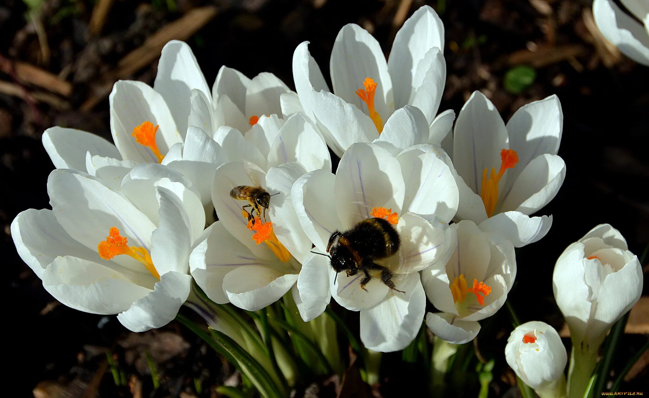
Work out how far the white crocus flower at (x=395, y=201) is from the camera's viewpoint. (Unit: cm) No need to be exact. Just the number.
23

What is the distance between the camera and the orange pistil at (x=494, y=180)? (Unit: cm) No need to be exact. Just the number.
25

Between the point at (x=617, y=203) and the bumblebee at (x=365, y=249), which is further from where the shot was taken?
point at (x=617, y=203)

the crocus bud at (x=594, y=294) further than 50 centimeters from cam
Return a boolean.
false

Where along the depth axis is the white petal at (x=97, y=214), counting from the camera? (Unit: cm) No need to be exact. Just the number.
23

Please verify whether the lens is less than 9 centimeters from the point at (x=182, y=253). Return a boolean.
false

